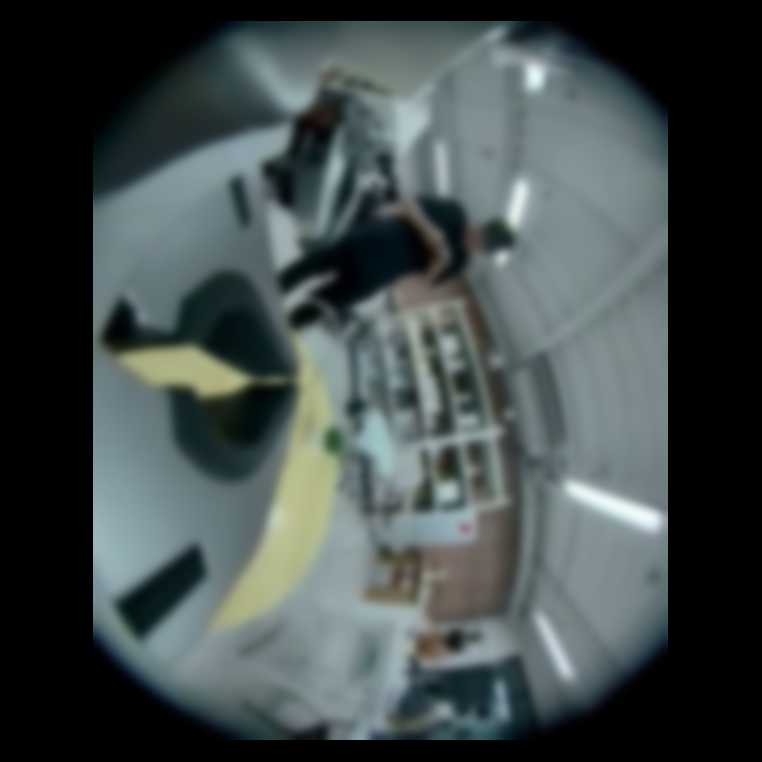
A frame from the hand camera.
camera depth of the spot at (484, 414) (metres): 2.09
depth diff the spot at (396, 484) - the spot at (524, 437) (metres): -0.28
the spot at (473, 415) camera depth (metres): 2.06
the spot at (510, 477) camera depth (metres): 2.18
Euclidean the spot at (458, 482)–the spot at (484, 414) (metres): 1.14
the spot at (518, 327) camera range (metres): 2.34
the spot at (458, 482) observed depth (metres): 2.27
